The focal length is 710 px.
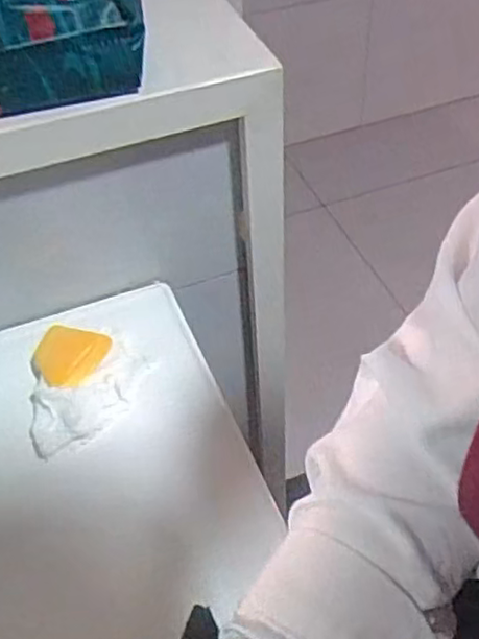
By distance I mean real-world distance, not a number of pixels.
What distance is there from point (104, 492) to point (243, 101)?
288 millimetres

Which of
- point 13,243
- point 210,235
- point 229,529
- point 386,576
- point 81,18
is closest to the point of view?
point 386,576

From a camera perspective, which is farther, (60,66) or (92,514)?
(92,514)

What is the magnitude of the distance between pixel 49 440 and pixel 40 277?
0.448ft

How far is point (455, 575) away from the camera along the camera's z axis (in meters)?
0.285

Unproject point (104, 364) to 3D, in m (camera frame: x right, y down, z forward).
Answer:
(-0.101, 0.035, 0.540)

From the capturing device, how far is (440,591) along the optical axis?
27.8 cm

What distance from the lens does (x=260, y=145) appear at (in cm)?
54.2

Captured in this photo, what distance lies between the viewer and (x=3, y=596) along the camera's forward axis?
1.618 ft

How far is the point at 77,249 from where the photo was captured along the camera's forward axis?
0.559 meters

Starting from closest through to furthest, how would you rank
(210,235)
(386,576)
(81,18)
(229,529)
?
1. (386,576)
2. (81,18)
3. (229,529)
4. (210,235)

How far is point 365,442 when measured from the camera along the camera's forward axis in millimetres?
299

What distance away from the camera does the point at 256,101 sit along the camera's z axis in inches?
19.85

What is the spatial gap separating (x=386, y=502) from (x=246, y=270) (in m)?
0.392

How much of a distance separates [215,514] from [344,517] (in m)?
0.227

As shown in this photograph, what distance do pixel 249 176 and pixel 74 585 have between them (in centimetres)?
33.4

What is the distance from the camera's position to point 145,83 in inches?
18.60

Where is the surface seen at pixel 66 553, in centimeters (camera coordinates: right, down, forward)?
(-12.3, 16.7, 49.8)

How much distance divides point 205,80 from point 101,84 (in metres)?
0.069

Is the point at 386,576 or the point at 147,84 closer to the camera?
the point at 386,576

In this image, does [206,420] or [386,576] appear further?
[206,420]

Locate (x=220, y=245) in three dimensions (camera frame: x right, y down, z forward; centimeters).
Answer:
(-1.5, -6.2, 61.0)

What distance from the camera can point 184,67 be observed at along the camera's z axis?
485 millimetres
